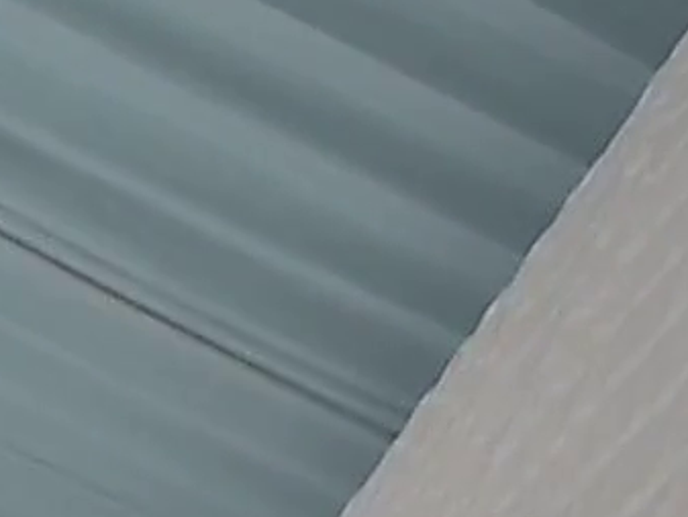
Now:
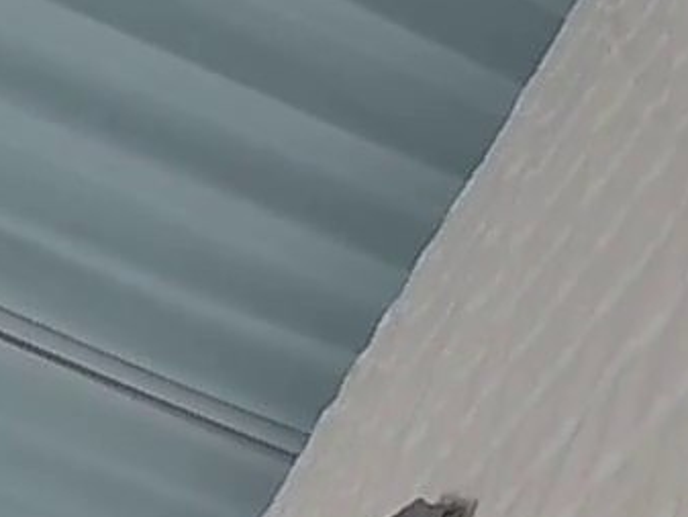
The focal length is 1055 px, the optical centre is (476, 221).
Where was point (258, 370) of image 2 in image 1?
[366, 347]
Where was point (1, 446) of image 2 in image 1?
[105, 399]
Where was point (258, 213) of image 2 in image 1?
[374, 186]
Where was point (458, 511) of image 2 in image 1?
out of view
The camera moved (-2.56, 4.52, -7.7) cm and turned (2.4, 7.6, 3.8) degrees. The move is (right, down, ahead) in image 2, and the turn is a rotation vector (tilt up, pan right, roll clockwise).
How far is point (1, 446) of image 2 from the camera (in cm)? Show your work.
In image 1: (105, 399)
Lens distortion: too large to triangulate
Depth ≈ 193.1 cm
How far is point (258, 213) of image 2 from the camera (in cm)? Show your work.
In image 1: (374, 186)
Lens distortion: small
Corrected for the turn = (374, 186) rotated by (-2.4, -7.6, -3.8) degrees = (230, 242)
Shift in y = 242 - 213 = 29 px
Pixels from centre = 242 - 221 = 21 px
Depth = (focal length * move down - pixels from centre * move ahead) / shift = (1055 * 4.52 - 21 * (-7.7)) / 29 = (4768.6 - (-161.7)) / 29 = 4930.3 / 29 = 170.0 cm
